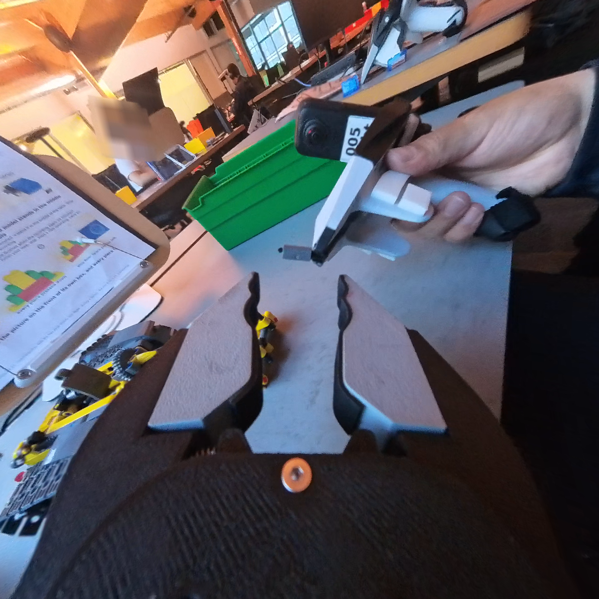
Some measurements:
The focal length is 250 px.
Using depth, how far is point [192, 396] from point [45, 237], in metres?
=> approx. 0.448 m
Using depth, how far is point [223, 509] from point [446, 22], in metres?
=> approx. 0.734 m
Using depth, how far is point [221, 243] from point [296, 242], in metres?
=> approx. 0.163 m
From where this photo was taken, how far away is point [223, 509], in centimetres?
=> approx. 4.5 cm
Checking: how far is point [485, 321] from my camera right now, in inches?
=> approx. 6.8 in
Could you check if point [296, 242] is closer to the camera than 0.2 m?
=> no
